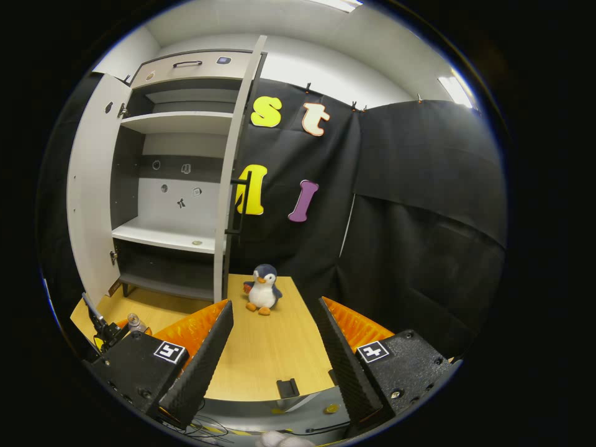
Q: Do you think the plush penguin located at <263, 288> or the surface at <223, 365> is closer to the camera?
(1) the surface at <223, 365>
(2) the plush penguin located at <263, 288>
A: 1
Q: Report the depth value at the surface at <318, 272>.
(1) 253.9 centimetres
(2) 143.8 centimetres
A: 2
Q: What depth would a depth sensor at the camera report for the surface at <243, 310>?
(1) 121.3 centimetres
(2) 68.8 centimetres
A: 2
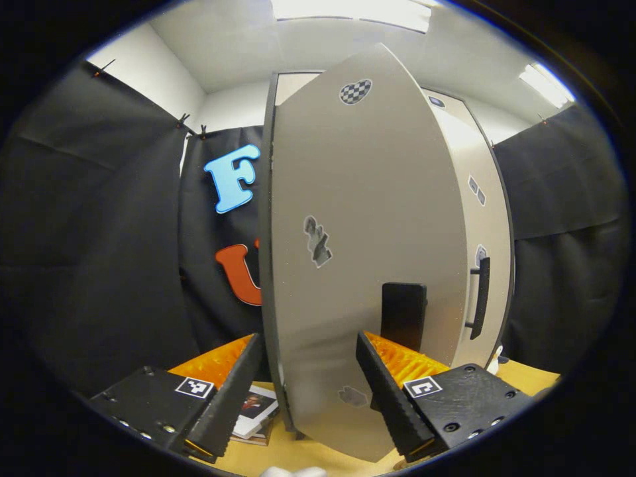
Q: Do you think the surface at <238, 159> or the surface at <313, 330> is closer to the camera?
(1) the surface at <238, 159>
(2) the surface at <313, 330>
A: 2
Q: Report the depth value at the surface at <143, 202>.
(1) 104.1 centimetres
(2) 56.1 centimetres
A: 2
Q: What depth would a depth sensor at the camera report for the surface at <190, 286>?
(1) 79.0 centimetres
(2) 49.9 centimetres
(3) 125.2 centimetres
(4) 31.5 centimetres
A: 1
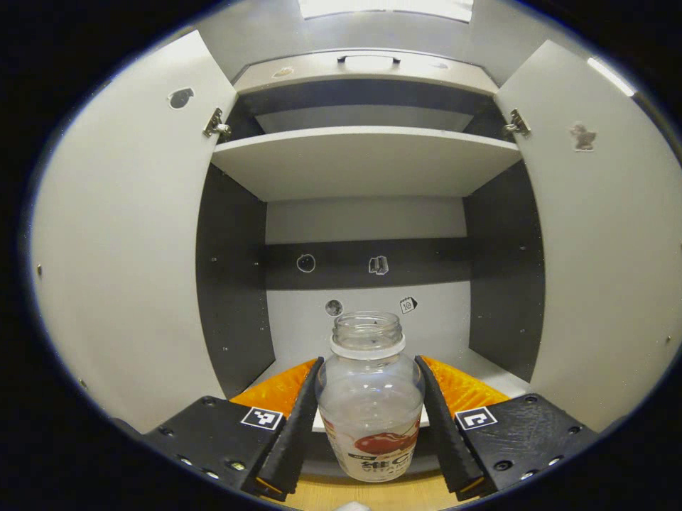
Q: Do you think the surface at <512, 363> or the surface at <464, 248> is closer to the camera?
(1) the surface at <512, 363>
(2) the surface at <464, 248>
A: 1
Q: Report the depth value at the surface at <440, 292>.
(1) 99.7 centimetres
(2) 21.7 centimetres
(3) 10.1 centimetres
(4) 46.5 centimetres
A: 4
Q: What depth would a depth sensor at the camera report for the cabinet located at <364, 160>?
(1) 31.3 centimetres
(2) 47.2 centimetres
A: 1
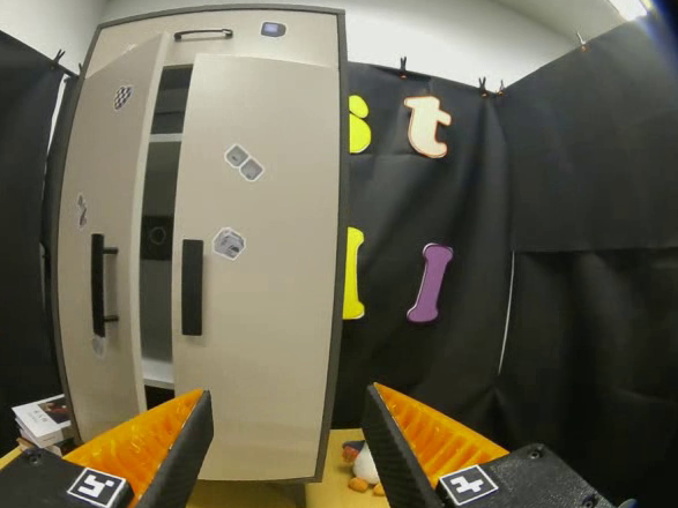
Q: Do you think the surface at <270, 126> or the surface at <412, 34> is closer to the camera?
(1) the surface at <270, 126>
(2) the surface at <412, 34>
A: 1
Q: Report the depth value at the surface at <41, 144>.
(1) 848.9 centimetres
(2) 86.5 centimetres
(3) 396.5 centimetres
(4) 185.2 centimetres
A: 2
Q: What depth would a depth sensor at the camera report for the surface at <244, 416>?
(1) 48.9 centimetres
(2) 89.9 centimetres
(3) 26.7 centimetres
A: 1
